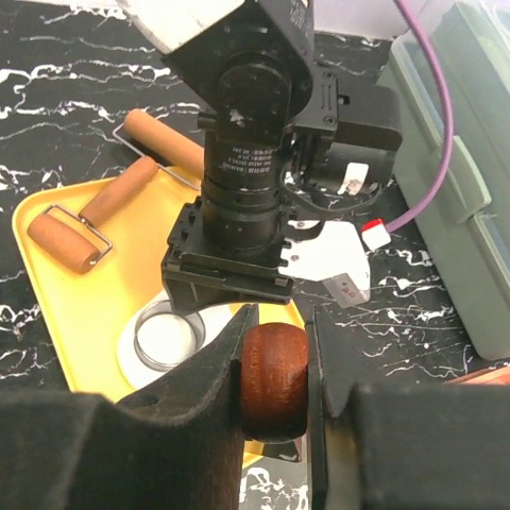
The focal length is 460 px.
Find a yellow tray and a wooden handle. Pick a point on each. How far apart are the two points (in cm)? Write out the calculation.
Yellow tray: pixel (88, 302), depth: about 41.6 cm
Wooden handle: pixel (119, 191), depth: about 44.1 cm
Gap across the image: about 10.5 cm
Depth gap = 44.1 - 41.6 = 2.5 cm
Distance = sqrt(gap across the image^2 + depth gap^2) = sqrt(10.5^2 + 2.5^2) = 10.8 cm
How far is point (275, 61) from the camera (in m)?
0.215
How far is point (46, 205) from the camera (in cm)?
43.6
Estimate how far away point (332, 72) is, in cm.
28.7
